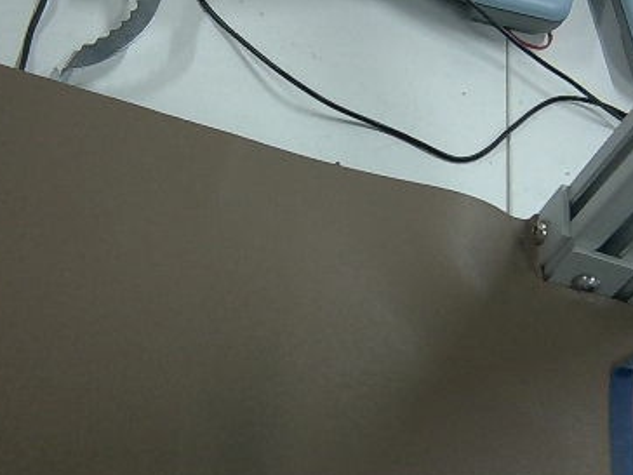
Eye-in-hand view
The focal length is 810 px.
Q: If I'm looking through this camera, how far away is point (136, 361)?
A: The camera's distance to point (136, 361) comes out to 25.4 centimetres.
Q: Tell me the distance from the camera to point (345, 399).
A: In this image, the depth of point (345, 399) is roughly 26.5 centimetres.
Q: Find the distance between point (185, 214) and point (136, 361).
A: Measured in 3D, the distance from point (185, 214) to point (136, 361) is 5.9 centimetres.
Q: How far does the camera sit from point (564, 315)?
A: By my estimate, point (564, 315) is 30.7 centimetres from the camera.
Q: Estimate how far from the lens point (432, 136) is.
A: The depth of point (432, 136) is 50.4 centimetres.
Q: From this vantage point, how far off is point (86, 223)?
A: Looking through the camera, point (86, 223) is about 27.8 centimetres away.
